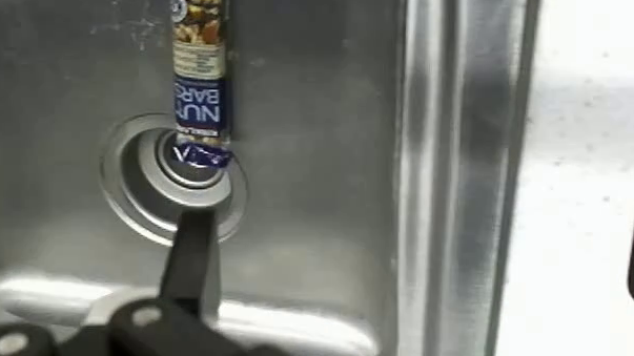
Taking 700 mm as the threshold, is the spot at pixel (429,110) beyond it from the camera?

nope

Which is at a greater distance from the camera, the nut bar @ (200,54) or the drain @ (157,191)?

drain

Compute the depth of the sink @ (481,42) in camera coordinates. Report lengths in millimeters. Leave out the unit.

307

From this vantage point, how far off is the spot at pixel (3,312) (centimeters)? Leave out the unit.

60.8

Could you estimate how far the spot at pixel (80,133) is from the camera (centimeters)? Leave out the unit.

54.8

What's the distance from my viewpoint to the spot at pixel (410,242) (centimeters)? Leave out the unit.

37.5

